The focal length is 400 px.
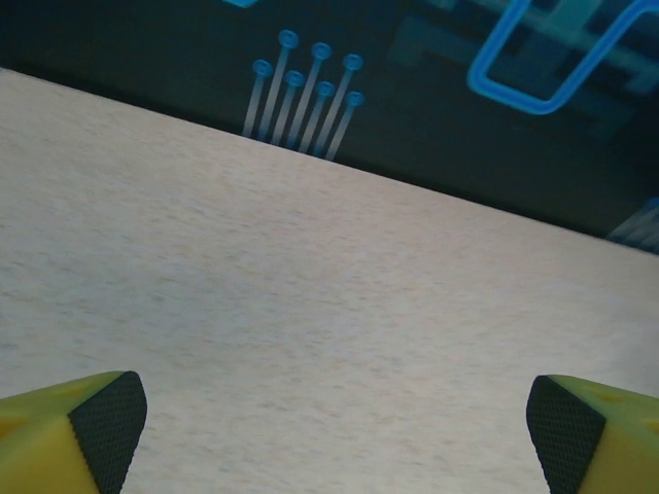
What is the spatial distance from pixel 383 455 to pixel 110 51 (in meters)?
0.48

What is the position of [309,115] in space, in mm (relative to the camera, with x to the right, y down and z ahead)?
(-25, -160, 491)

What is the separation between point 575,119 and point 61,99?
60.8cm

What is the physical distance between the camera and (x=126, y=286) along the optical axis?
12.55 inches

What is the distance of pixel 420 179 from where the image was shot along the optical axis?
568 mm

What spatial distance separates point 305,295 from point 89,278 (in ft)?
0.59

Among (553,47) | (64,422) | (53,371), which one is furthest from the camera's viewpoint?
(553,47)

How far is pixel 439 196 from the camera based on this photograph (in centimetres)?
56.4

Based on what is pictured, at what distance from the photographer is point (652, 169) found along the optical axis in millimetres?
566

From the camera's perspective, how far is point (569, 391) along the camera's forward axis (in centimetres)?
7.7

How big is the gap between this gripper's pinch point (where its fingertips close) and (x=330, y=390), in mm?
244

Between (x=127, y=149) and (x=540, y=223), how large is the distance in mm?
578

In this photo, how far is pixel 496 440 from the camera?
0.35 metres

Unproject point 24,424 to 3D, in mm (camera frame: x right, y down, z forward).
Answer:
(-53, 31, 69)

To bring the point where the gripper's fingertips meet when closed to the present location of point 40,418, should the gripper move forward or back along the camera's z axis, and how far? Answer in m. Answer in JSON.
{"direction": "back", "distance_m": 0.025}

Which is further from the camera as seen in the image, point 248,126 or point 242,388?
point 248,126

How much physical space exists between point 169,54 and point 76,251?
0.24 metres

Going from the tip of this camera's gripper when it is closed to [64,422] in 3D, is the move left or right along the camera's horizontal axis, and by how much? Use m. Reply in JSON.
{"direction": "left", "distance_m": 0.046}

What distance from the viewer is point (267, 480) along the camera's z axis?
266 mm

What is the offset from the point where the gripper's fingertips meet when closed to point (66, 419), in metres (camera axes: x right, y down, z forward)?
(-0.046, -0.005, -0.025)

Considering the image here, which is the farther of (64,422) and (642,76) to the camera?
(642,76)

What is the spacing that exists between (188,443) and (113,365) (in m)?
0.08

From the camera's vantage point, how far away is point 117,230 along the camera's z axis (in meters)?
0.35

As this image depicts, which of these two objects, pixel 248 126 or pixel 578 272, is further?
pixel 578 272

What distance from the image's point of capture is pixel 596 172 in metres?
0.57

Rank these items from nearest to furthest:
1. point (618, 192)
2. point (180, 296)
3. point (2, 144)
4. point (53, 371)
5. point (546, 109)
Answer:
point (53, 371), point (180, 296), point (2, 144), point (546, 109), point (618, 192)

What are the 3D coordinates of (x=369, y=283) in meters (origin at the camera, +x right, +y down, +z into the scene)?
(0.041, 0.038, 0.412)
